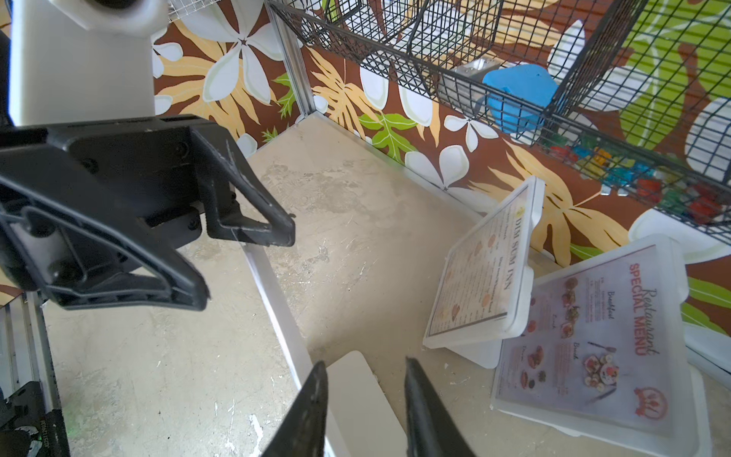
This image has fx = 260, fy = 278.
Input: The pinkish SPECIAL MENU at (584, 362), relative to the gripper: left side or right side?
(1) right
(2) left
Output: (1)
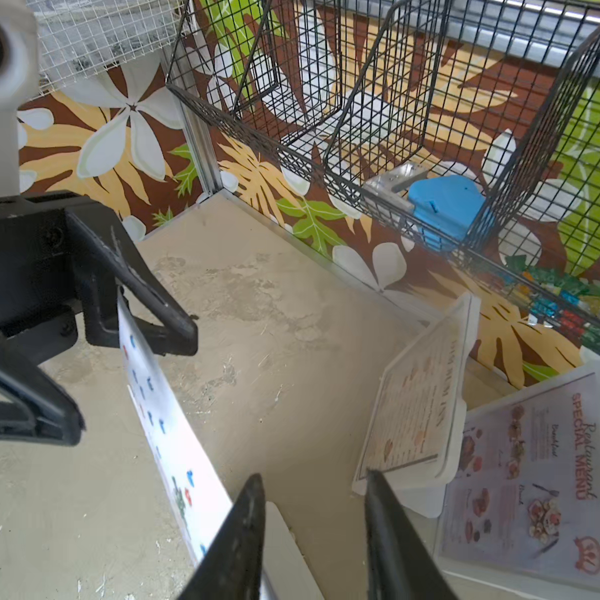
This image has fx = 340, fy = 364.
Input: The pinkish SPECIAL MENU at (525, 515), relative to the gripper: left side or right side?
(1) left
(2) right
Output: (2)
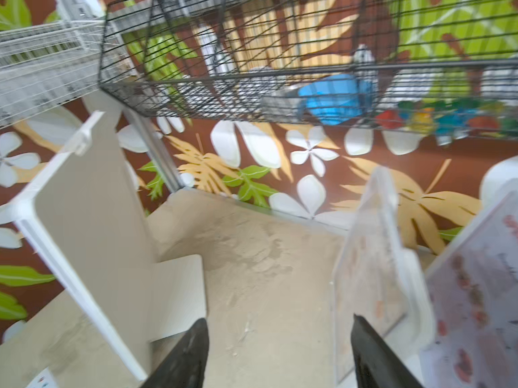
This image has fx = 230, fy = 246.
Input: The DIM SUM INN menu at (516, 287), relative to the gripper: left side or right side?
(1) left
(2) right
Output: (2)
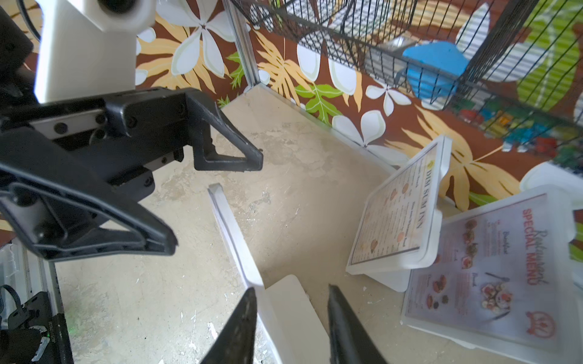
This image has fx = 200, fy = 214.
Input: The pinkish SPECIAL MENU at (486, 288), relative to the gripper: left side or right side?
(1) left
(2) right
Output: (2)
